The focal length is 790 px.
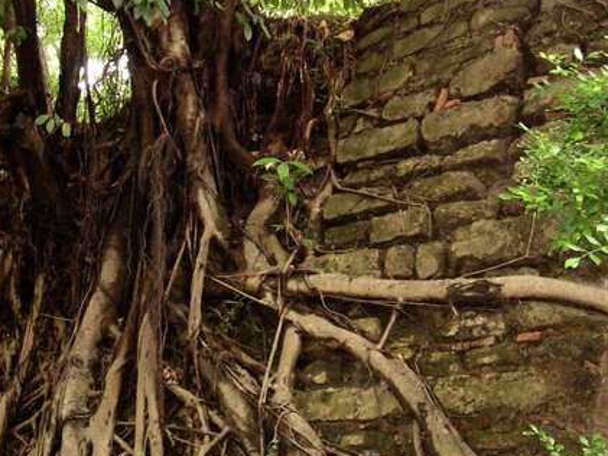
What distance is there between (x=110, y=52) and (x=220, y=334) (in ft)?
5.46

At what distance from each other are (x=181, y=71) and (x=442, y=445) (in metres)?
1.98

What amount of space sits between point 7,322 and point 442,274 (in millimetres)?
2132

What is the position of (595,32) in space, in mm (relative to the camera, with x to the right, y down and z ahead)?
(1063, -716, 3000)

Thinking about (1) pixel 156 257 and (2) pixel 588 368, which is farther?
(1) pixel 156 257

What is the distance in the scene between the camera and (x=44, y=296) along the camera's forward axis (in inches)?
147

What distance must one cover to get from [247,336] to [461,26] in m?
1.54

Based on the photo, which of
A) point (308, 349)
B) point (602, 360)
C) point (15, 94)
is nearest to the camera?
point (602, 360)

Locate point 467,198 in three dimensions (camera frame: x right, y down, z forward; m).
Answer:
(0.59, -0.11, 2.96)

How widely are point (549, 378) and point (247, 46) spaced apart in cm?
216

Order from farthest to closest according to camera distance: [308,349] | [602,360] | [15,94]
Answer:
[15,94], [308,349], [602,360]

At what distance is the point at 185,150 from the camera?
3.50 metres

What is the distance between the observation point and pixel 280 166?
3215mm

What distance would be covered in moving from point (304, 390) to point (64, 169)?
72.0 inches

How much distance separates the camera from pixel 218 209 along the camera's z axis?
343cm

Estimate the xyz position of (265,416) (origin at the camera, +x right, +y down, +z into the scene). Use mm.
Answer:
(-137, 661, 2776)

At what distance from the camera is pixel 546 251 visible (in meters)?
2.63

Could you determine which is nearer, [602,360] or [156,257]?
[602,360]

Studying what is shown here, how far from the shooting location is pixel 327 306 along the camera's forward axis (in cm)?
302

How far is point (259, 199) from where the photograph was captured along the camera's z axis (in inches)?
137

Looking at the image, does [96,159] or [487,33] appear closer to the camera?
[487,33]

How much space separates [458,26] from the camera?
10.9ft

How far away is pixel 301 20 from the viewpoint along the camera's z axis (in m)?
3.86
